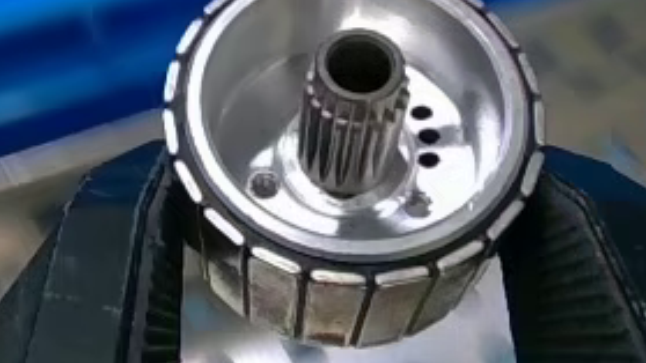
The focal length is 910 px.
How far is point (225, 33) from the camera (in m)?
0.091
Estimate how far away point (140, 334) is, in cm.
6.7
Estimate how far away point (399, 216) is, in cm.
8.5
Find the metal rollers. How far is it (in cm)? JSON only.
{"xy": [355, 144], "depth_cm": 8.2}
